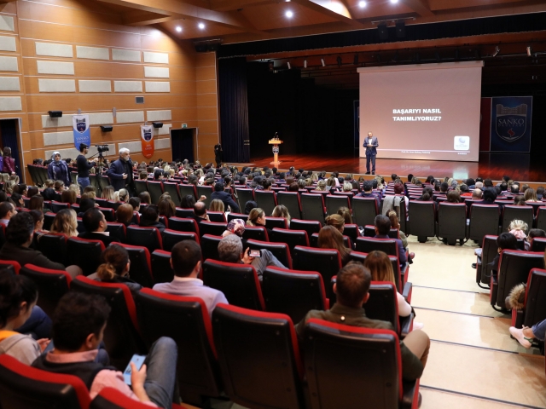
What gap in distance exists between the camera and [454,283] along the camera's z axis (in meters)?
5.28

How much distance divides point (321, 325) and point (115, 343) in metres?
1.31

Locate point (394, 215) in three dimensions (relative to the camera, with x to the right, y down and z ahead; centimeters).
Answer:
(135, 12, 528)

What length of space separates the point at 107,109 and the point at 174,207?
11.1 m

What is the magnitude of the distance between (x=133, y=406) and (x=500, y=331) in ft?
11.3

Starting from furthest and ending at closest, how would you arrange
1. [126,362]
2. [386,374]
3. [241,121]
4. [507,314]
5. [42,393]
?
[241,121]
[507,314]
[126,362]
[386,374]
[42,393]

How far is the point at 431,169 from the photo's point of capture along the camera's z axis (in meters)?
15.2

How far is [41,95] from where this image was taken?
13.5 metres

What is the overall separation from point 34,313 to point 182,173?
911cm

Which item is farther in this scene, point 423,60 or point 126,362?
point 423,60

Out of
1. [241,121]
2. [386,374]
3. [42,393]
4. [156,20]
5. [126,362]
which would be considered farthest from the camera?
[241,121]

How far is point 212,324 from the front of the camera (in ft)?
7.70

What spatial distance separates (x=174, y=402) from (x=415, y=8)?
12487 millimetres

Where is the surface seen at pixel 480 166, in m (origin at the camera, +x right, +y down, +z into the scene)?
(6.93, -1.27, 15.90)

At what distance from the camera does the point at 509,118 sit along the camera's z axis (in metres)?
20.2

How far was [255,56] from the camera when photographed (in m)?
17.9

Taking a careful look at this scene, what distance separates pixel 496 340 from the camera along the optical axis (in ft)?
12.5

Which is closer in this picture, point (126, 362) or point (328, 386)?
point (328, 386)

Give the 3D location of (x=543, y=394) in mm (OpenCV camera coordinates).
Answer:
(1705, 1204, 3009)

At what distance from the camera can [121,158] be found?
350 inches

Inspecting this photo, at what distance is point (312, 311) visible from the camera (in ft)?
7.94

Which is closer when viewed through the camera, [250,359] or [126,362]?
[250,359]

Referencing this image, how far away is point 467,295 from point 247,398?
323 cm
